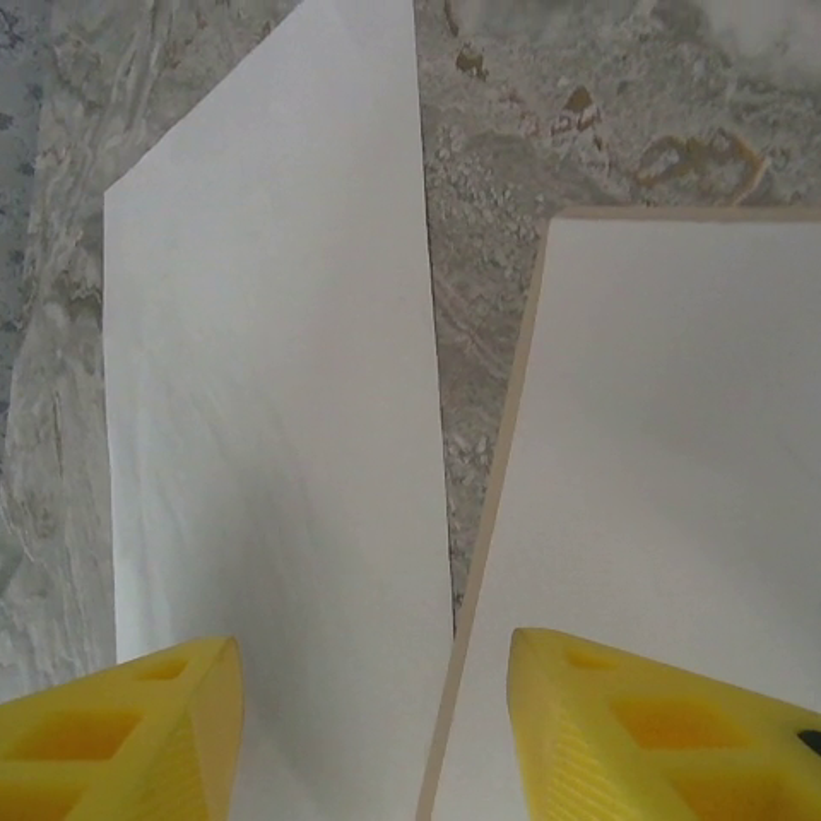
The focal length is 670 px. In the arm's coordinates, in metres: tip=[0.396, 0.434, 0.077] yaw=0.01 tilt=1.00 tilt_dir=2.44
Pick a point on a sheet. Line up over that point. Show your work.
Sheet: pixel (276, 431)
Going straight down, the gripper lands at: (583, 617)
Offset right in the image ≈ -0.104 m
Offset up in the image ≈ 0.046 m
Image right, in the arm's axes = (cos(yaw), sin(yaw)) = (cos(0.01), sin(0.01)) = (1.000, 0.010)
Image up, in the arm's axes = (-sin(yaw), cos(yaw)) = (-0.010, 1.000)
Move = offset right × image right + offset up × image up = -0.104 × (1.000, 0.010) + 0.046 × (-0.010, 1.000) = (-0.104, 0.045) m
Target = tip + move = (0.396, 0.434) + (-0.104, 0.045) = (0.292, 0.479) m
Distance to move = √((-0.104)² + 0.045²) = 0.113 m
Lined up to begin with (within 0.02 m)? 0.113 ≥ 0.02, so no
